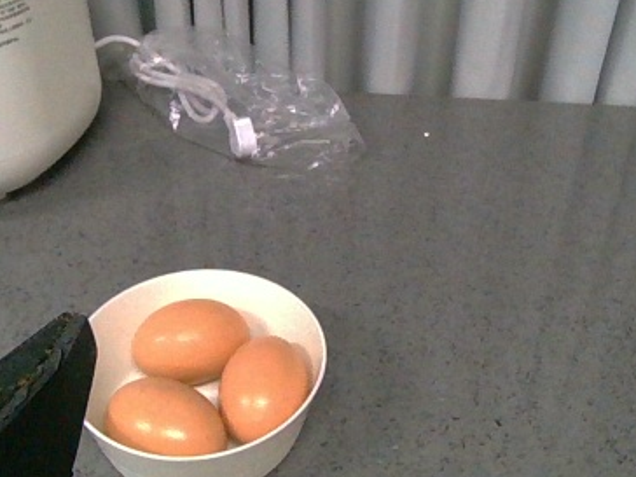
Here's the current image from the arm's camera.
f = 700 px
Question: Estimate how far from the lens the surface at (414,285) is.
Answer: It's about 44.8 centimetres away.

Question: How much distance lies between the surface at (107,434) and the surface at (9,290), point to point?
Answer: It's about 16.4 centimetres.

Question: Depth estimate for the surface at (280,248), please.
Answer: It's roughly 47.8 centimetres from the lens.

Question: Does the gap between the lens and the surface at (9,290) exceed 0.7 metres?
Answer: no

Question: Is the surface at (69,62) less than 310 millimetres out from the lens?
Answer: no

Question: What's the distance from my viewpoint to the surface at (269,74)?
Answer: Somewhere near 63.0 centimetres.

